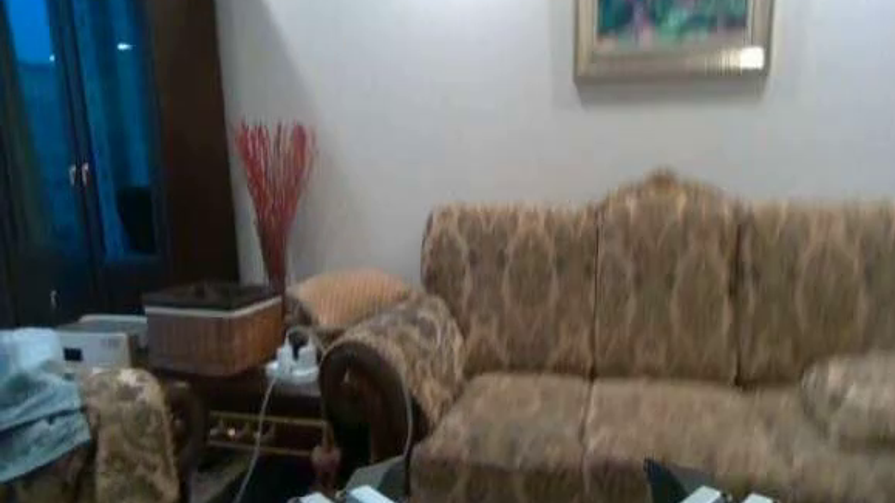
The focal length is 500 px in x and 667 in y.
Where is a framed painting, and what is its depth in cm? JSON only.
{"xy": [674, 0], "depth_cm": 207.9}
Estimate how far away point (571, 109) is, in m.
2.22
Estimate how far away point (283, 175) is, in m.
2.40
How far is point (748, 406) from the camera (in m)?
1.73
